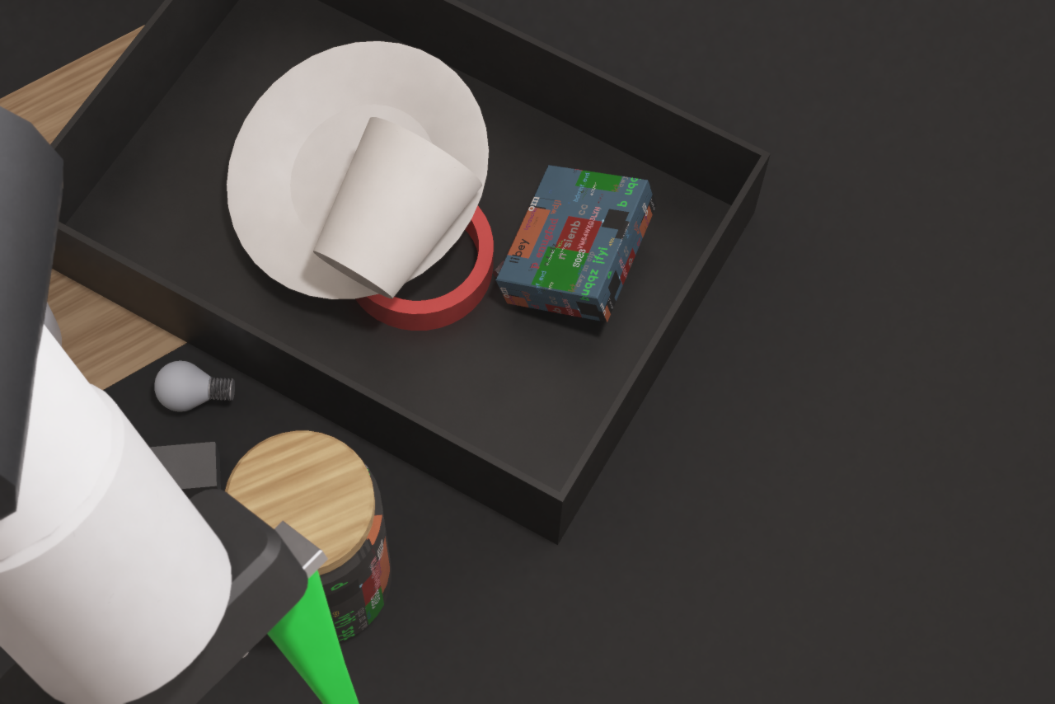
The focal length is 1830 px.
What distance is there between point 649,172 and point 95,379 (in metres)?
0.376

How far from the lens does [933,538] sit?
109.5 cm

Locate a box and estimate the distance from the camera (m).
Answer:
(577,242), 1.113 m

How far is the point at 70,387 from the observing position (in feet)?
1.680

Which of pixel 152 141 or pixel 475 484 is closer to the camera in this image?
pixel 475 484

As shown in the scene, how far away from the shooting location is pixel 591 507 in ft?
3.604

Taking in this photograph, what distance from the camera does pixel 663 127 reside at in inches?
45.15

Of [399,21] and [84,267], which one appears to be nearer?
[84,267]

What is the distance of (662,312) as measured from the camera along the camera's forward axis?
1.150 meters

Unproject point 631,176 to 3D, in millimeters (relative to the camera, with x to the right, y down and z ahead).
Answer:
(68, -114, 1190)

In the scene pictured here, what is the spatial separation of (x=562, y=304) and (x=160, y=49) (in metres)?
0.310

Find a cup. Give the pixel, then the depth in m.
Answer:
(392, 207), 1.048 m

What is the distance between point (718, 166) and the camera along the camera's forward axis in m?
1.151

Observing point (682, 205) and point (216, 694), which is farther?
point (682, 205)

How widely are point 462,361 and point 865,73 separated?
13.54 inches

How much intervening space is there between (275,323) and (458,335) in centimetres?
11.4

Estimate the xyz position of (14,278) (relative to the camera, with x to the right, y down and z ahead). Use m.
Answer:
(-0.132, -0.019, 0.473)

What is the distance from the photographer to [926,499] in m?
1.105

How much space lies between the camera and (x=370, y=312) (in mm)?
1140
